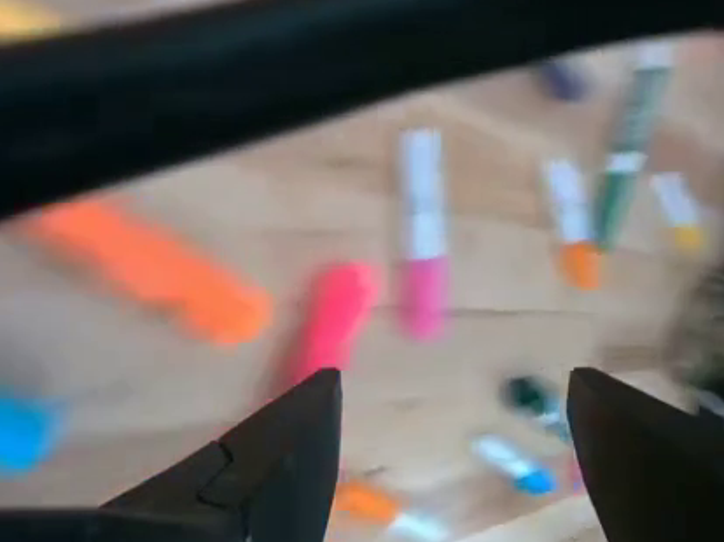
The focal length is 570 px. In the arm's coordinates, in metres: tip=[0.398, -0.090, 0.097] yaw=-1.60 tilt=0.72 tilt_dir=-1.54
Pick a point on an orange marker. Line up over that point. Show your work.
Orange marker: at (154, 271)
Going straight down, the gripper lands at: (244, 292)
Offset right in the picture ≈ -0.026 m
Offset up in the picture ≈ 0.011 m
Picture right, in the arm's axes = (cos(yaw), sin(yaw)) = (cos(-1.60), sin(-1.60)) = (-0.029, -1.000)
Picture up, in the arm's axes = (-sin(yaw), cos(yaw)) = (1.000, -0.029)
Move = offset right × picture right + offset up × picture up = -0.026 × (-0.029, -1.000) + 0.011 × (1.000, -0.029) = (0.012, 0.026) m
Target = tip + move = (0.398, -0.090) + (0.012, 0.026) = (0.410, -0.064) m
Length of the move = √(0.012² + 0.026²) = 0.029 m
Lined up to begin with (within 0.02 m)? 0.029 ≥ 0.02, so no
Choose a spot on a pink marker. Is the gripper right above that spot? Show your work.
Pink marker: at (420, 242)
Going straight down, the gripper lands at: (244, 292)
Offset right in the picture ≈ 0.079 m
Offset up in the picture ≈ 0.003 m
Picture right, in the arm's axes = (cos(yaw), sin(yaw)) = (cos(-1.60), sin(-1.60)) = (-0.029, -1.000)
Picture up, in the arm's axes = (-sin(yaw), cos(yaw)) = (1.000, -0.029)
Move = offset right × picture right + offset up × picture up = 0.079 × (-0.029, -1.000) + 0.003 × (1.000, -0.029) = (0.001, -0.079) m
Target = tip + move = (0.398, -0.090) + (0.001, -0.079) = (0.399, -0.169) m
Length of the move = √(0.001² + (-0.079)²) = 0.079 m
Lined up (within 0.02 m)? 0.079 ≥ 0.02, so no
